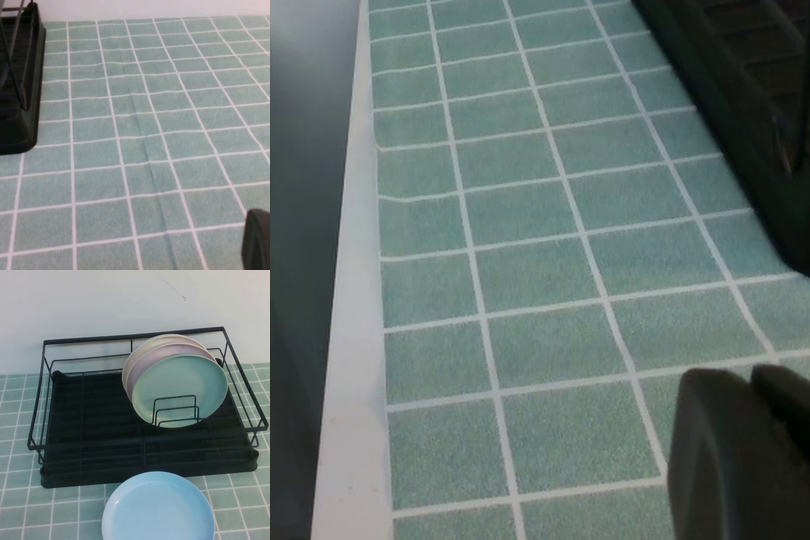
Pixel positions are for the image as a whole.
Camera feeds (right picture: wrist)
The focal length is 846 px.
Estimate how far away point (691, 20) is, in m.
0.477
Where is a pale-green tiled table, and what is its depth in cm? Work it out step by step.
Location: (524, 276)
Endpoints: (381, 252), (763, 234)
Size in pixels = sqrt((763 - 381)**2 + (252 - 234)**2) = 382 px
Actual size ~ 17.3 cm
Distance from the camera = focal length * actual size / size in pixels = 846 * 17.3 / 382 = 38.3 cm
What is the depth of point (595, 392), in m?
0.327
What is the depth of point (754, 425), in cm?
9.5
